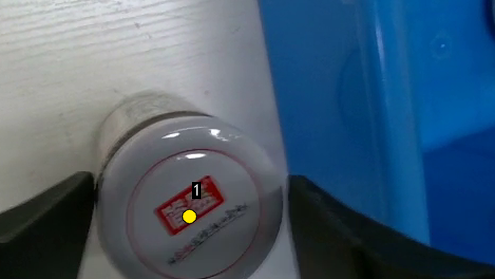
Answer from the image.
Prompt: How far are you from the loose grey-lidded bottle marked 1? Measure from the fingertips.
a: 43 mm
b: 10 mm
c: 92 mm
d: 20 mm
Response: d

